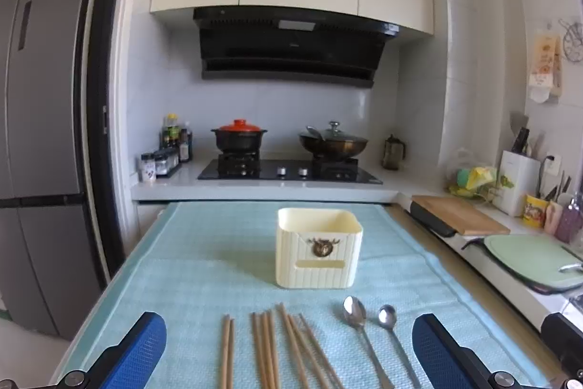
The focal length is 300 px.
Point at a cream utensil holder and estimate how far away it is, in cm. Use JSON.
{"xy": [317, 241], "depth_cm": 53.7}
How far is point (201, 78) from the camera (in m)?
1.30
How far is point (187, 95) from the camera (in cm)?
137.6
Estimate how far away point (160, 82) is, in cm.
120.4
